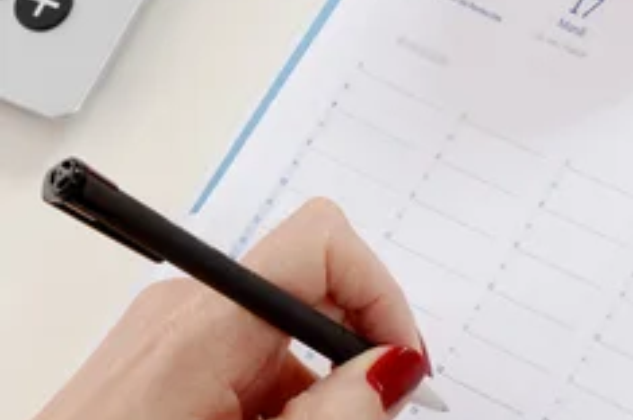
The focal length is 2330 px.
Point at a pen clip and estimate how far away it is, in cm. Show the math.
Position in the image: (82, 205)
Opposite edges: (49, 170), (162, 262)
Size in pixels = √((162 - 49)² + (262 - 170)²) = 146 px
Real size ≈ 3.3 cm
Distance = focal length × real size / size in pixels = 2330 × 3.3 / 146 = 52.7 cm
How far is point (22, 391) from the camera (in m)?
0.651
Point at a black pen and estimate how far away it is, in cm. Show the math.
Position in the image: (203, 262)
Opposite edges: (47, 176), (445, 407)
Size in pixels = √((445 - 47)² + (407 - 176)²) = 460 px
Real size ≈ 10.9 cm
Distance = focal length × real size / size in pixels = 2330 × 10.9 / 460 = 55.2 cm
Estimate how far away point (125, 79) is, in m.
0.684
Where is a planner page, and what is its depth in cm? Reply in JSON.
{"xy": [529, 302], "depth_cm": 63.1}
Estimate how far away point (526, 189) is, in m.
0.643
